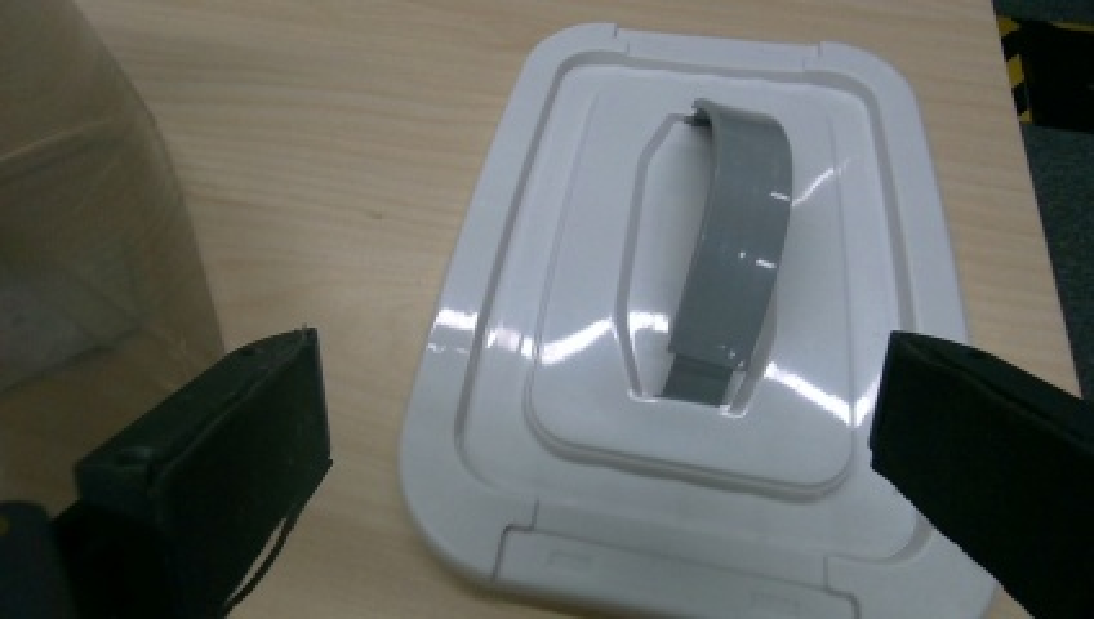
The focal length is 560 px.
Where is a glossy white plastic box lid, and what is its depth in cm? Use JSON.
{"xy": [605, 496], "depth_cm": 16.1}
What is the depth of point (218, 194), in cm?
23.4
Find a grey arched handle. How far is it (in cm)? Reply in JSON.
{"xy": [746, 217], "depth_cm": 16.1}
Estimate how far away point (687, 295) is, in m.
0.162
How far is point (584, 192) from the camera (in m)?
0.224
